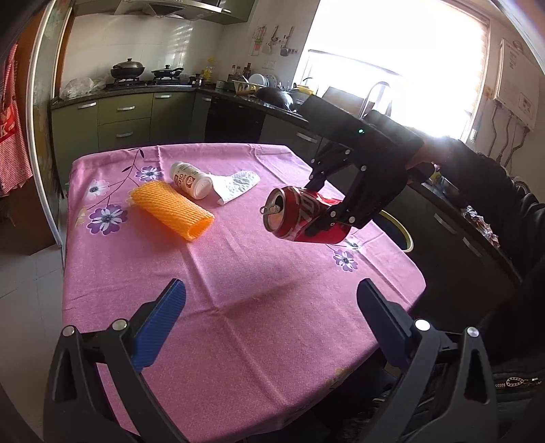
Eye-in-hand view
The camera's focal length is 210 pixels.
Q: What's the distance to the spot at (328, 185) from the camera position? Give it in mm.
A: 556 millimetres
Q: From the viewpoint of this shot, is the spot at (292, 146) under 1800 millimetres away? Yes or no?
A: yes
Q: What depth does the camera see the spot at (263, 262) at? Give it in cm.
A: 27.8 centimetres
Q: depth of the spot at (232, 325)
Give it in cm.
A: 19.7 centimetres
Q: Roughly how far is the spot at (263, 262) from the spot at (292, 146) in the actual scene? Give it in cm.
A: 92.9 centimetres
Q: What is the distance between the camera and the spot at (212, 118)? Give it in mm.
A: 1427 millimetres
